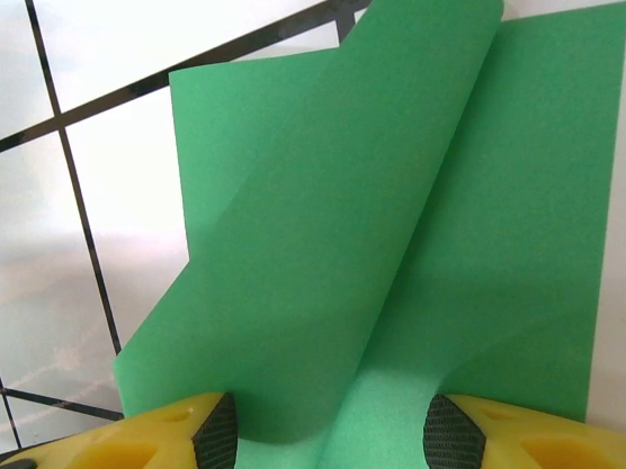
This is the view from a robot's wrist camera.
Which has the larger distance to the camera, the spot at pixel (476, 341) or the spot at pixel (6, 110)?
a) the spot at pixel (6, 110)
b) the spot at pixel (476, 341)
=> a)
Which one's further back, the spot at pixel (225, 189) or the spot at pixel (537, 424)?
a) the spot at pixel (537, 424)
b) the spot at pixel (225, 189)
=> b)
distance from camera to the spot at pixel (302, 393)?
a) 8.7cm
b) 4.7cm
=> a)
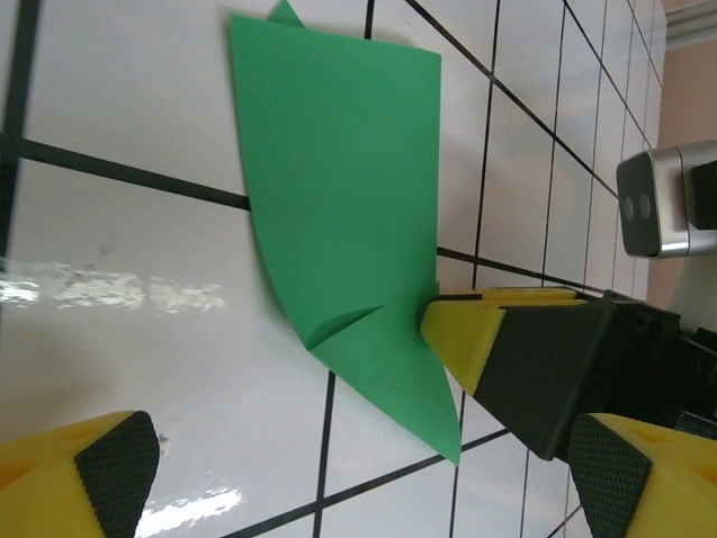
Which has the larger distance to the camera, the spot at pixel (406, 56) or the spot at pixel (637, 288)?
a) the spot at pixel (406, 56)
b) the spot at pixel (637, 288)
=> b)
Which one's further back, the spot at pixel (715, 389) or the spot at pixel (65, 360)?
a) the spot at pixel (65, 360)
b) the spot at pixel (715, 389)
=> b)
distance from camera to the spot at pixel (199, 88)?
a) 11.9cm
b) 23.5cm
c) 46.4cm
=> a)
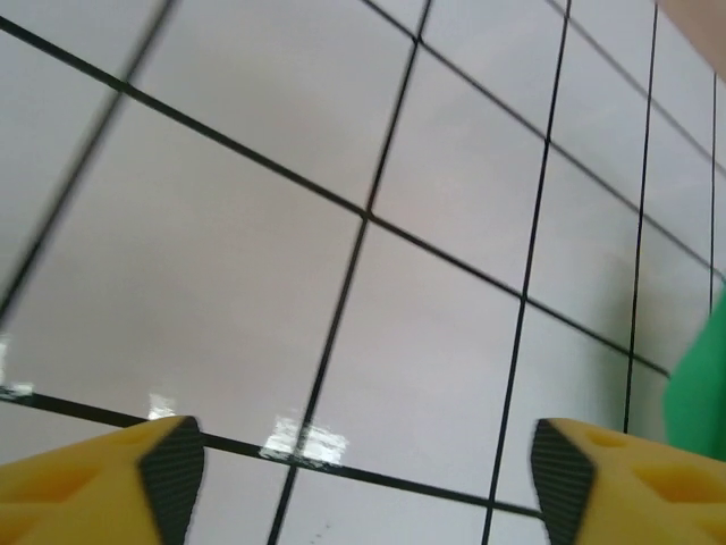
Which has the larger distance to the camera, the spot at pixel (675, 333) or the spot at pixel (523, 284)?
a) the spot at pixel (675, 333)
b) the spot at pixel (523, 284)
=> a)
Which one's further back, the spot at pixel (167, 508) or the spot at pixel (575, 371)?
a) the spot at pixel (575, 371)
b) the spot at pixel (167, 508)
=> a)
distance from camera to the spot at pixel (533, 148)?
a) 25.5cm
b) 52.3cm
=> a)
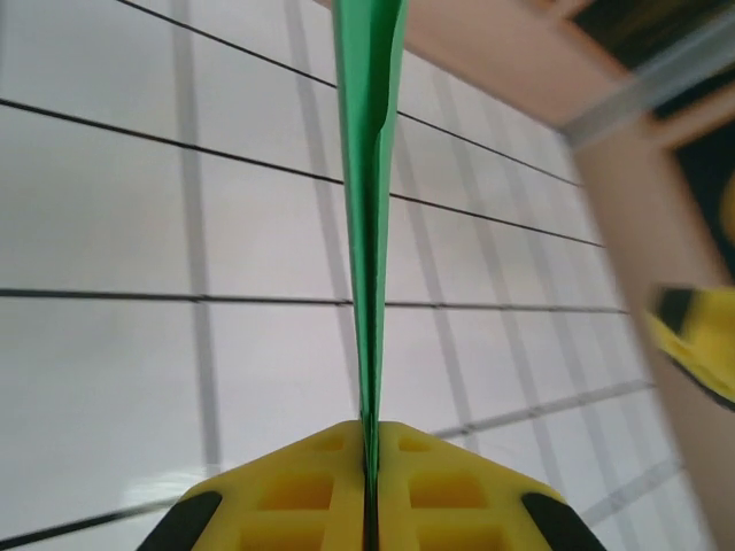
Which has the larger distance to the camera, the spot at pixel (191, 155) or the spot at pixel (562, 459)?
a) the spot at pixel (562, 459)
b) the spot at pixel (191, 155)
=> a)
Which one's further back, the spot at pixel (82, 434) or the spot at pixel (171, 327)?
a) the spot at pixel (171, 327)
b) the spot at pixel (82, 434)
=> a)
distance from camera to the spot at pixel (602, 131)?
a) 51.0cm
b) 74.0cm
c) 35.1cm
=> b)
